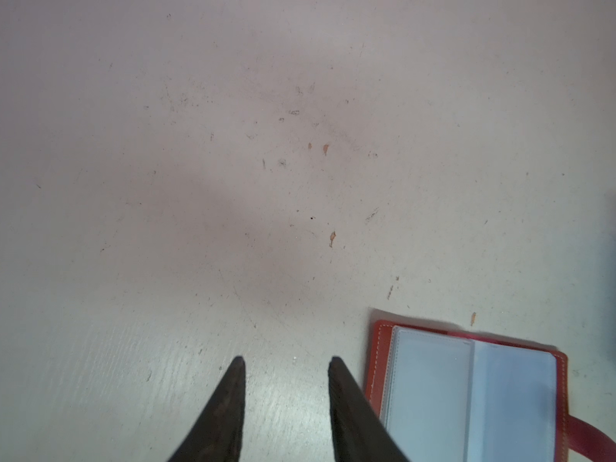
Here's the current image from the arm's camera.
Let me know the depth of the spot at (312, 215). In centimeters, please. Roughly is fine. Around 19cm
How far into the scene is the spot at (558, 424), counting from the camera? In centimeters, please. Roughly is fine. Around 21cm
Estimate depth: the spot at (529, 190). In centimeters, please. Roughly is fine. Around 23cm
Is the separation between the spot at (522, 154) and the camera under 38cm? Yes
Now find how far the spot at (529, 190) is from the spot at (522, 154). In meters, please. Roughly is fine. Around 0.03m
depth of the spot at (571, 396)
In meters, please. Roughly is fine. Around 0.22m
